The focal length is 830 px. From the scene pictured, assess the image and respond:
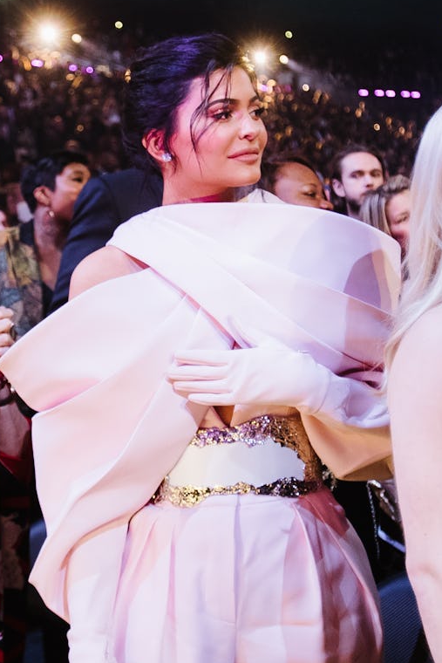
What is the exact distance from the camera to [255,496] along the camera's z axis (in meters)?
1.33

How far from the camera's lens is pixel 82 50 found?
282 centimetres

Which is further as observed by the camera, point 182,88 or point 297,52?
point 297,52

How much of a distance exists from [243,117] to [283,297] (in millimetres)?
358

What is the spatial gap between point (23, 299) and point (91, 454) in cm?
140

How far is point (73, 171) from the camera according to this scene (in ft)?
10.3

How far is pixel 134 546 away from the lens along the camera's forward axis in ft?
4.43

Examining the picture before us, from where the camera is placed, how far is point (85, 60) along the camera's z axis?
288cm

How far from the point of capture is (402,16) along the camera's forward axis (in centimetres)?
233

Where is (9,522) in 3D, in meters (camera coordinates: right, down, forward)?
(-0.50, 0.45, 1.96)

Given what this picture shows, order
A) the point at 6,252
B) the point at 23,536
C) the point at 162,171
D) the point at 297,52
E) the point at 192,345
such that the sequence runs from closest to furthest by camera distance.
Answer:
the point at 192,345 < the point at 162,171 < the point at 23,536 < the point at 297,52 < the point at 6,252

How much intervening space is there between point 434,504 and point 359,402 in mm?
424

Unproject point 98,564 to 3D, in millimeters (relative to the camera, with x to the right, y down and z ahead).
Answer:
(-197, 373, 1324)

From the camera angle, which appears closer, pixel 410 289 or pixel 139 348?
pixel 410 289

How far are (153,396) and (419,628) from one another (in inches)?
41.6

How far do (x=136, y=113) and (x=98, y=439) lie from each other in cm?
64

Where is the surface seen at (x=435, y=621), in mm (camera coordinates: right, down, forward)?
(239, 323, 923)

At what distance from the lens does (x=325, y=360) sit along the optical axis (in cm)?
137

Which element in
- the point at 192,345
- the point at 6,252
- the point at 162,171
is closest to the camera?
the point at 192,345

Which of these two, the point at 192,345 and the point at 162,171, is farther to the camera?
the point at 162,171

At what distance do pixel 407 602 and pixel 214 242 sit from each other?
1.15m

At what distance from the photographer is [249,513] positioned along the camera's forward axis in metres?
1.31

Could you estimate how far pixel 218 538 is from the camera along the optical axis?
4.22 ft
